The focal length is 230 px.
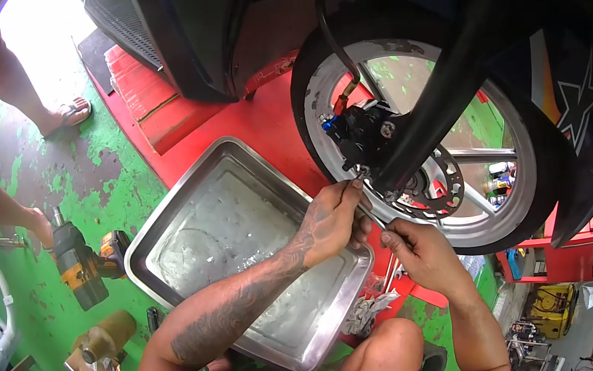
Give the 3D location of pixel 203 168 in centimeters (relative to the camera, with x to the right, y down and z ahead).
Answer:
(-18.5, -3.4, 43.5)

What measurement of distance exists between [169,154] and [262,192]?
0.225 metres

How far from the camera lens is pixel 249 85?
354 millimetres

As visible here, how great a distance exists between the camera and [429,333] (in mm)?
787

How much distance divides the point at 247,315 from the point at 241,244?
214 mm

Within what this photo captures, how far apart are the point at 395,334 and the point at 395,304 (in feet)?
0.589

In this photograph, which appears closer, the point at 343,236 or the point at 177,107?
the point at 343,236

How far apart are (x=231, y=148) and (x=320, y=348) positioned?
473mm

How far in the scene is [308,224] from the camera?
0.275 metres

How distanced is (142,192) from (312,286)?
1.671 feet

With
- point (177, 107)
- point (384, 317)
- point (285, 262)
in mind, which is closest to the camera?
point (285, 262)

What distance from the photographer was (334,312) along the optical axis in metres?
0.465

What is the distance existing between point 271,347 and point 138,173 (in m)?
0.557

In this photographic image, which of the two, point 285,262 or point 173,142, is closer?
point 285,262

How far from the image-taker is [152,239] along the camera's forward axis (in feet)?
1.165

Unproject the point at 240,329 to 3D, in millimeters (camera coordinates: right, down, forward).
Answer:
(-72, 176, 239)

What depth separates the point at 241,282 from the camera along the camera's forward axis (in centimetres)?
24.7

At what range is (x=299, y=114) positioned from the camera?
39.1cm

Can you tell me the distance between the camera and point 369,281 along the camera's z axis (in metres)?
0.524

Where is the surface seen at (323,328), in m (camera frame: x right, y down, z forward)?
(0.058, 0.323, 0.448)

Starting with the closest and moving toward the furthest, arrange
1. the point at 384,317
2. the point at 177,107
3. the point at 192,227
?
the point at 177,107
the point at 192,227
the point at 384,317

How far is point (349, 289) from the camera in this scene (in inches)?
19.21
